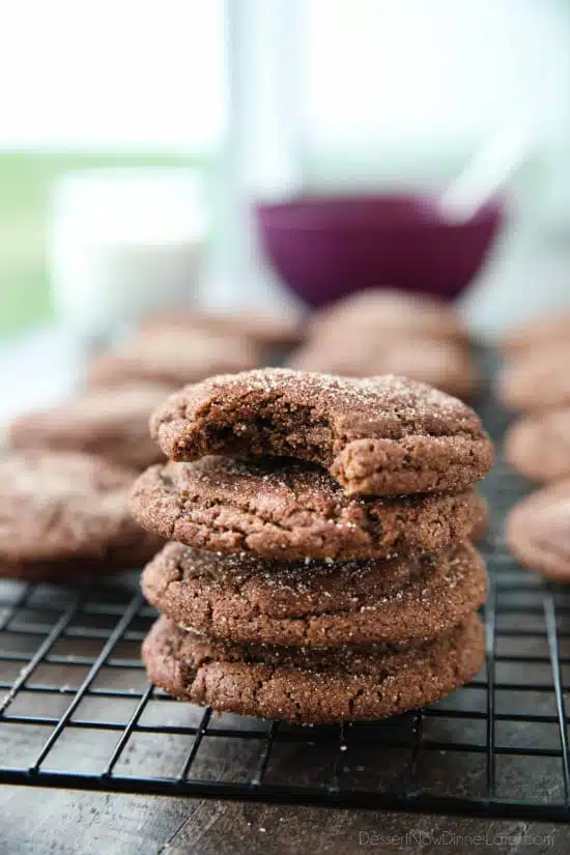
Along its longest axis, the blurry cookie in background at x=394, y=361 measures 0.073 metres.
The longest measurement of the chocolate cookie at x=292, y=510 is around 0.084 metres.
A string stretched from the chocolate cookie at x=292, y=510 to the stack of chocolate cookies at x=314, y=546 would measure 0.011 metres.
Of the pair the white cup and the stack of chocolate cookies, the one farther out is the white cup.
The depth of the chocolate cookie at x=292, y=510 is 0.376 metres.
